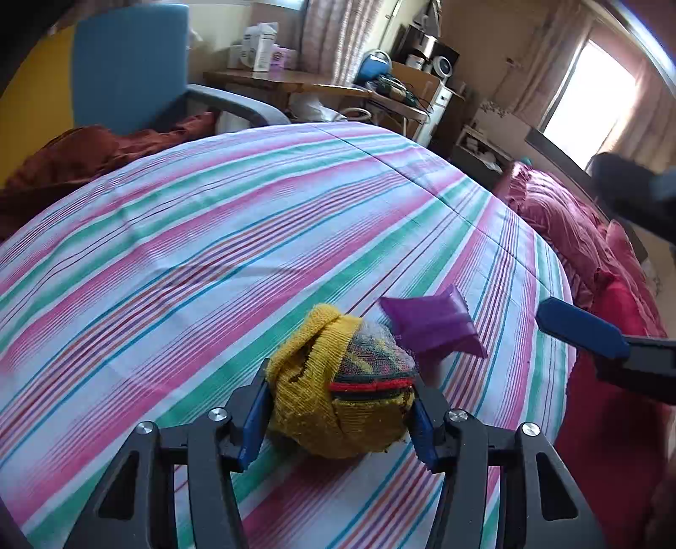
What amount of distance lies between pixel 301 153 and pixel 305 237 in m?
0.172

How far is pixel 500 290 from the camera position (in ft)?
0.772

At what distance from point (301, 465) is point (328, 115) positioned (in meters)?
1.036

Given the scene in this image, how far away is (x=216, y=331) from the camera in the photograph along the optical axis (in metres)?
0.138

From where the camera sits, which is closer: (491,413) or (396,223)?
(491,413)

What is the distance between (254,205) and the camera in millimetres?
212

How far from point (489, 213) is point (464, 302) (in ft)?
1.009

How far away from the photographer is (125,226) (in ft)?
0.525

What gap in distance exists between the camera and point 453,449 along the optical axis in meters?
0.065

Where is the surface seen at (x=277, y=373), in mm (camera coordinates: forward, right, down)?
(99, -24, 31)

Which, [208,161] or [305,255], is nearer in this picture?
[305,255]

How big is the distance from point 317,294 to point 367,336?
0.079 metres

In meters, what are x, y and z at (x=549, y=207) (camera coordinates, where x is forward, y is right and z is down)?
(0.617, 0.724, -0.300)

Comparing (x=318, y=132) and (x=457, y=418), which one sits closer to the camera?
(x=457, y=418)

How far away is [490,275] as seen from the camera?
0.246 m

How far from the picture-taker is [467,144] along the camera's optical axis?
1.962m

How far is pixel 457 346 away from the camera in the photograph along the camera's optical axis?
13.3 cm

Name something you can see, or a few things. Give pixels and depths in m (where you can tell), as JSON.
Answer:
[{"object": "striped bedspread", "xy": [211, 254], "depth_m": 0.168}, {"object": "rust-red cloth", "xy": [85, 156]}, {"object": "purple packet", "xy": [435, 325], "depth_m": 0.141}, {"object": "crimson blanket", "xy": [583, 237]}, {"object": "cluttered wooden desk", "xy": [304, 85], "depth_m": 0.620}]
